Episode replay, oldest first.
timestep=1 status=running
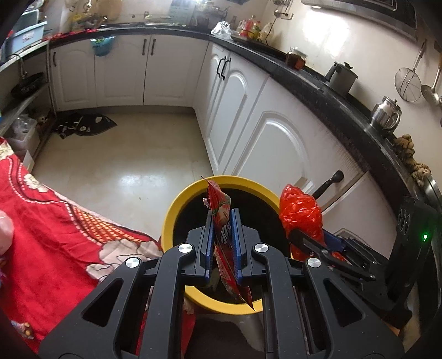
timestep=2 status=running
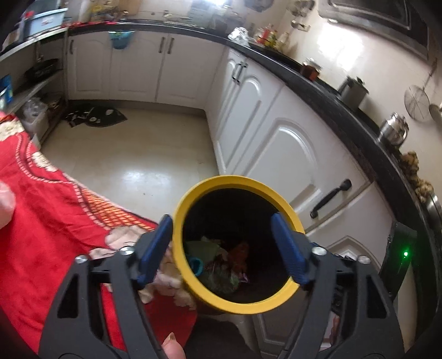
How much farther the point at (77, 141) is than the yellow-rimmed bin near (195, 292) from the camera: 25.6 inches.
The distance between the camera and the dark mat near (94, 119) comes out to 39.7 inches.
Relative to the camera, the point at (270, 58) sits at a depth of 18.7 inches.
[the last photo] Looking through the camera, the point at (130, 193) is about 31.7 inches away.
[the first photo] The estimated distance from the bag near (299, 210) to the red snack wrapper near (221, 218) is 4.3 inches.
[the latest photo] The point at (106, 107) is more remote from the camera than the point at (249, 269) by 27.2 inches.
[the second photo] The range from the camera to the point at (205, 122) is 56.3 inches.
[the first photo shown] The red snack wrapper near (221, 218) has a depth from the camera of 4.0 inches.
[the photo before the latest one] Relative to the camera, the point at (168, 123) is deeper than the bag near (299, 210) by 43.9 inches.
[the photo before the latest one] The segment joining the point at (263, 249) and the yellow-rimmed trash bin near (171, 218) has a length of 8.8 inches.
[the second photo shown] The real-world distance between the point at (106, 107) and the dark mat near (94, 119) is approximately 6.7 inches.
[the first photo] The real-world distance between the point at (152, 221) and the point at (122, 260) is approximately 26.4 inches.
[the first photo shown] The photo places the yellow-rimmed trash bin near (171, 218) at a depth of 10.6 inches.
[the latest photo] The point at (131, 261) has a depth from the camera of 2.7 inches.
